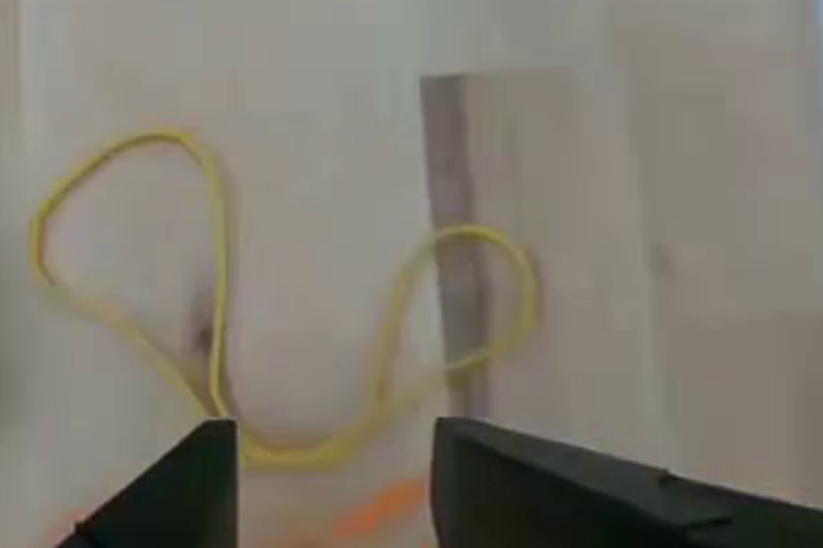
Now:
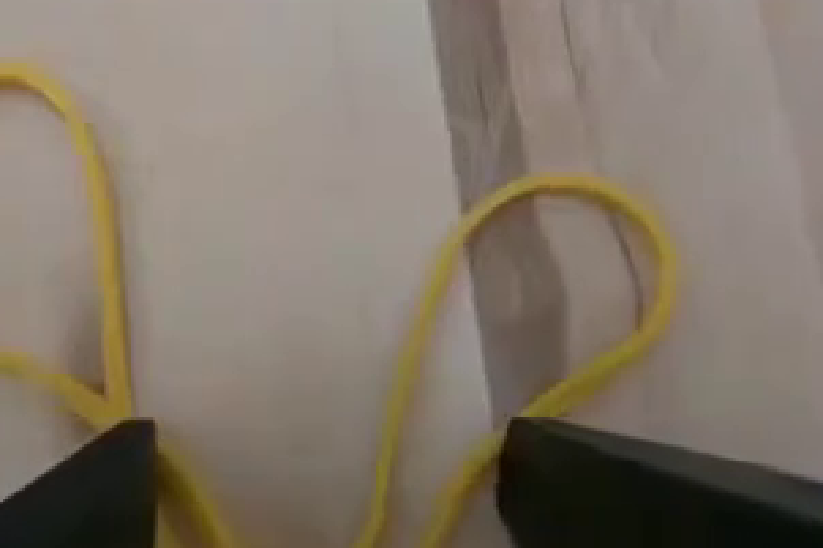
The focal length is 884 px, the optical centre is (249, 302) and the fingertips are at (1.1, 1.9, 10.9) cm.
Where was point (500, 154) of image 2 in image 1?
[458, 196]
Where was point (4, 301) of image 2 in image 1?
[152, 275]
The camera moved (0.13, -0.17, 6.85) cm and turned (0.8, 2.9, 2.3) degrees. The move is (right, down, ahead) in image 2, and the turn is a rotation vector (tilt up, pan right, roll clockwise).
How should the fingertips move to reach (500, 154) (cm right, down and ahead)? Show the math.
In image 1: (458, 196)
Lens distortion: small
Without the rotation = (458, 196) rotated by (-0.8, -2.9, -2.3) degrees = (407, 202)
Parallax in x = 407 - 500 = -93 px
Pixels from centre = 407 - 249 = 158 px
Depth = (focal length × move right - pixels from centre × move ahead) / parallax = (884 × 0.13 - 158 × 6.85) / (-93) = (114.92 - 1082.3) / (-93) = -967.38 / (-93) = 10.4 cm
Right of the camera = (x - centre x) × depth / focal length = (500 - 249) × 10.4 / 884 = 3.0 cm
Down from the camera = (y - centre y) × depth / focal length = (154 - 302) × 10.4 / 884 = -1.7 cm
Offset = (right, down, depth) - fingertips = (3.0, -1.7, 10.4) - (1.1, 1.9, 10.9) = (1.9, -3.6, -0.5) cm
Between the fingers? no
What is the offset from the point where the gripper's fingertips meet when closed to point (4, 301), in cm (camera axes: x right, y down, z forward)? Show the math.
In image 1: (152, 275)
Lens distortion: small
Without the rotation = (152, 275) rotated by (-0.8, -2.9, -2.3) degrees = (106, 292)
Parallax in x = 106 - 4 = 102 px
Pixels from centre = 106 - 249 = -143 px
Depth = (focal length × move right - pixels from centre × move ahead) / parallax = (884 × 0.13 - (-143) × 6.85) / 102 = (114.92 - (-979.55)) / 102 = 1094.47 / 102 = 10.7 cm
Right of the camera = (x - centre x) × depth / focal length = (4 - 249) × 10.7 / 884 = -3.0 cm
Down from the camera = (y - centre y) × depth / focal length = (301 - 302) × 10.7 / 884 = 0.0 cm
Offset = (right, down, depth) - fingertips = (-3.0, 0.0, 10.7) - (1.1, 1.9, 10.9) = (-4.1, -1.9, -0.2) cm
Between the fingers? maybe
